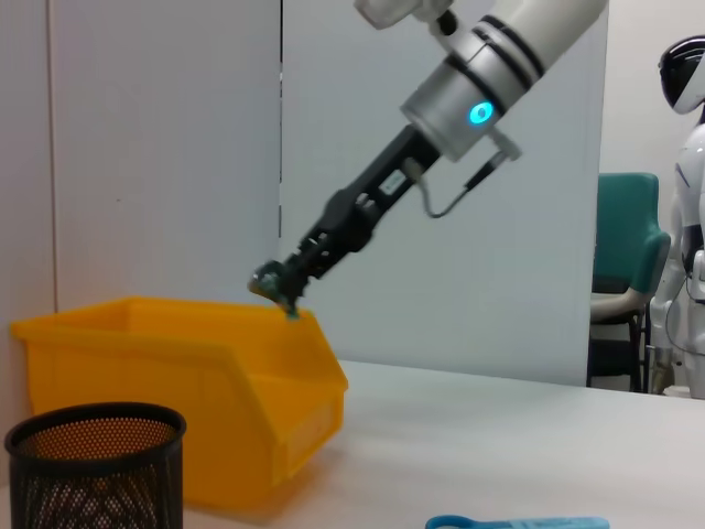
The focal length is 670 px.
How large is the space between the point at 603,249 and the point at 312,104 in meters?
1.153

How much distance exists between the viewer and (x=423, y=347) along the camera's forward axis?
861 millimetres

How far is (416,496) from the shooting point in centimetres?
49.5

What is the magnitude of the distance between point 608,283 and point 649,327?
0.723 metres

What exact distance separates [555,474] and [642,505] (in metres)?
0.069

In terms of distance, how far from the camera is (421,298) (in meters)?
0.855

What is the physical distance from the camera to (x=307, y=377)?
22.23 inches

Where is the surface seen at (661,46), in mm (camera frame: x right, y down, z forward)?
(1065, -743, 2283)

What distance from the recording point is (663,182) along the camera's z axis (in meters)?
2.277

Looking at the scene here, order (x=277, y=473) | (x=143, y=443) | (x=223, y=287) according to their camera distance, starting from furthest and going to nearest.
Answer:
(x=223, y=287), (x=277, y=473), (x=143, y=443)

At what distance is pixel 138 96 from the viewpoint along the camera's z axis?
623mm

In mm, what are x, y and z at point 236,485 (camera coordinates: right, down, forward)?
(-73, 147, 454)

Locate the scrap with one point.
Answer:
(272,289)

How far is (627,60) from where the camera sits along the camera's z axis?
2326mm

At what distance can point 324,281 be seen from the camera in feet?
2.943

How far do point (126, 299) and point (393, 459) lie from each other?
0.276 meters

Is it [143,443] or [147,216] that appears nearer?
[143,443]

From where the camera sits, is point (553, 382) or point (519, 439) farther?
point (553, 382)
